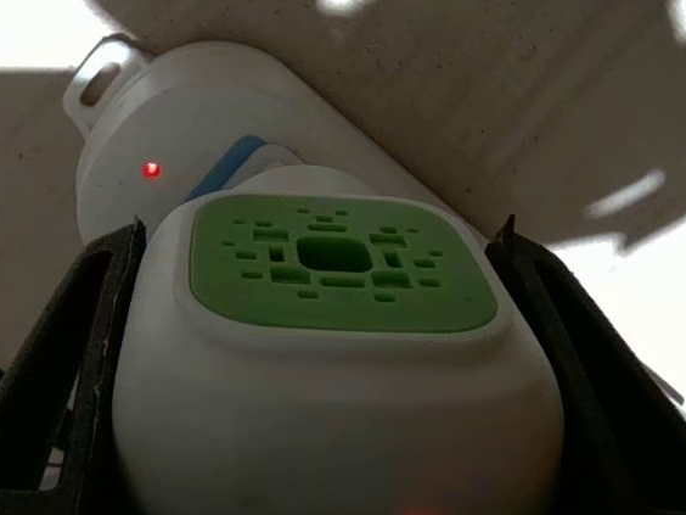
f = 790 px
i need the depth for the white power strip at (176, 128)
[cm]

13.8

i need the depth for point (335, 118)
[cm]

15.4

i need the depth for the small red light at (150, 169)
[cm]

14.0

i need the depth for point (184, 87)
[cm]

13.7

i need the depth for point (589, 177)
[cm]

19.1

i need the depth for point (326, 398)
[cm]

7.7

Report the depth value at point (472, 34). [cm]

16.9

